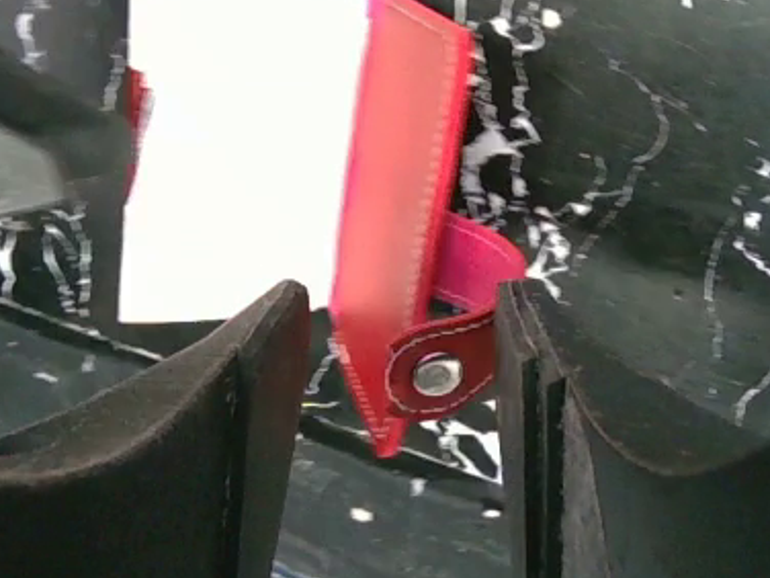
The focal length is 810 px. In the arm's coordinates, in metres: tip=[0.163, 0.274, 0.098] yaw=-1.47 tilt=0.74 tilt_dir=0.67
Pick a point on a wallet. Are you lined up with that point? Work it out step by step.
Wallet: at (304, 93)
Where the gripper would land, going straight down: (453, 255)
Gap right in the image ≈ -0.064 m
Gap up in the image ≈ 0.026 m
Image right, in the arm's axes = (cos(yaw), sin(yaw)) = (cos(-1.47), sin(-1.47)) = (0.101, -0.995)
Image up, in the arm's axes = (-sin(yaw), cos(yaw)) = (0.995, 0.101)
Move = gap right × image right + gap up × image up = -0.064 × (0.101, -0.995) + 0.026 × (0.995, 0.101) = (0.019, 0.066) m
Target = tip + move = (0.163, 0.274) + (0.019, 0.066) = (0.182, 0.340) m
Distance to move = √(0.019² + 0.066²) = 0.069 m
Lined up (within 0.02 m)? 0.069 ≥ 0.02, so no
